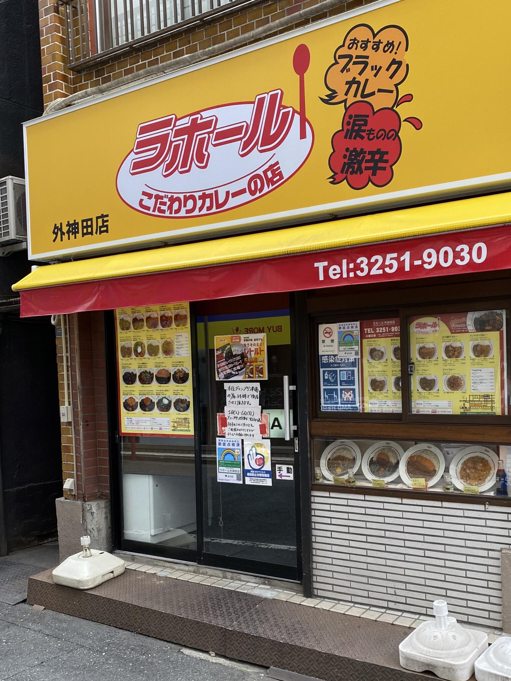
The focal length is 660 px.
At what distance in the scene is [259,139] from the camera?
5.44 metres

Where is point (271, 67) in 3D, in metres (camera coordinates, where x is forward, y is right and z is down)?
(5.39, 0.13, -2.18)

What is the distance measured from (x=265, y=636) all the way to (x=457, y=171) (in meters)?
3.50

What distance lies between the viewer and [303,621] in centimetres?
483

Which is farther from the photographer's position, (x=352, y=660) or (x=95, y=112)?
(x=95, y=112)

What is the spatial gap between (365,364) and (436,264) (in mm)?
1304

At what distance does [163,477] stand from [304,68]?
4.03 meters

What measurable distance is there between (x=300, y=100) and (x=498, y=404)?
109 inches

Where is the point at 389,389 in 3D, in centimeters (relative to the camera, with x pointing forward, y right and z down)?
(512, 106, 39)

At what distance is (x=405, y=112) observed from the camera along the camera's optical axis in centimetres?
466

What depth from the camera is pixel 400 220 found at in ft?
14.6

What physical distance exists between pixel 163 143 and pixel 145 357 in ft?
6.79

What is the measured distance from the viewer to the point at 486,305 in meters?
4.68

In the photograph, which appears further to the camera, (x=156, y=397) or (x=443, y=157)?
(x=156, y=397)

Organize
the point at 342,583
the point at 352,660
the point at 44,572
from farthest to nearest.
1. the point at 44,572
2. the point at 342,583
3. the point at 352,660

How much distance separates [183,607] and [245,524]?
1.04m

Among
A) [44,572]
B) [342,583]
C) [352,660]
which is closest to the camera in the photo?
[352,660]

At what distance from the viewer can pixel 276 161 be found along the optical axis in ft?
17.4

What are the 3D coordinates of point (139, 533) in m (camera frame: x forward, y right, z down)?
(6.85, -1.23, 2.05)

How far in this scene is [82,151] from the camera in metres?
6.67

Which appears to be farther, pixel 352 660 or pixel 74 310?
pixel 74 310

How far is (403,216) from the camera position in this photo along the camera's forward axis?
4.49 metres

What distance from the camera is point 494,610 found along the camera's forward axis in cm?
450
